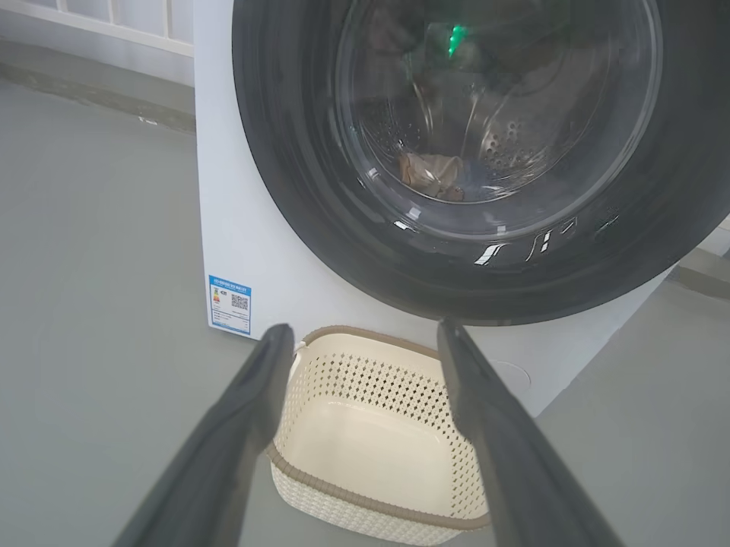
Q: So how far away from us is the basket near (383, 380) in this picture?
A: It's 23.0 inches away.
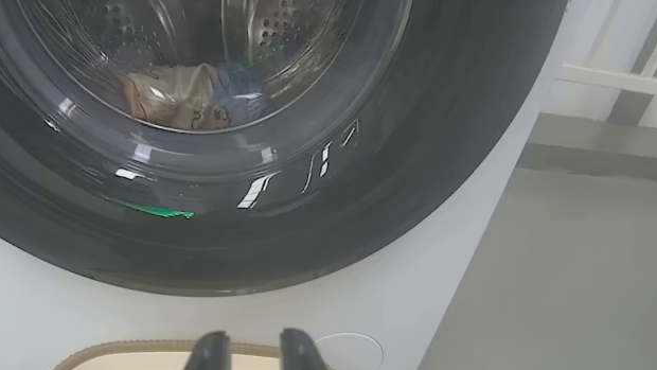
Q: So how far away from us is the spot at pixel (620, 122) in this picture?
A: It's 71.5 inches away.
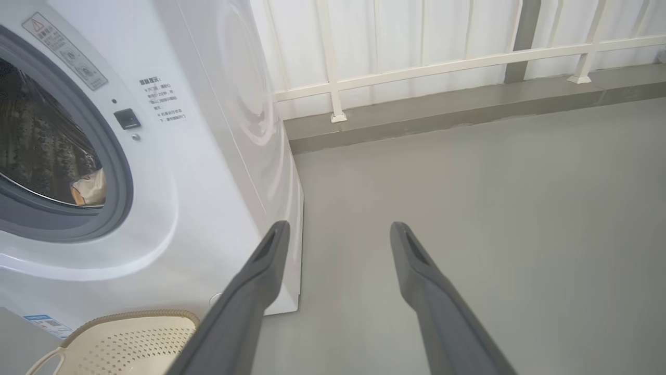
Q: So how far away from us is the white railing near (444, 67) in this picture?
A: It's 43.2 inches away.
